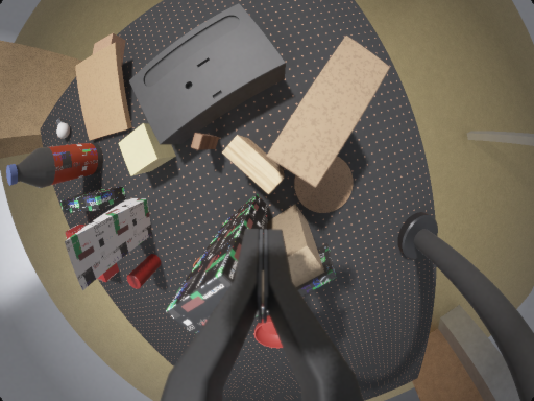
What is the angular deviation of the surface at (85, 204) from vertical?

90 deg

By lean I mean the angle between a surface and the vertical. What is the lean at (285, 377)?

90 deg

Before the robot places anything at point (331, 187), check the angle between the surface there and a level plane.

0 deg

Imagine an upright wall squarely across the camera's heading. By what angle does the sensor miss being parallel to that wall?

75 deg

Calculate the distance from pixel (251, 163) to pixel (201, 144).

74 millimeters

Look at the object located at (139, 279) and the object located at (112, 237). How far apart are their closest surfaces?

43 millimeters

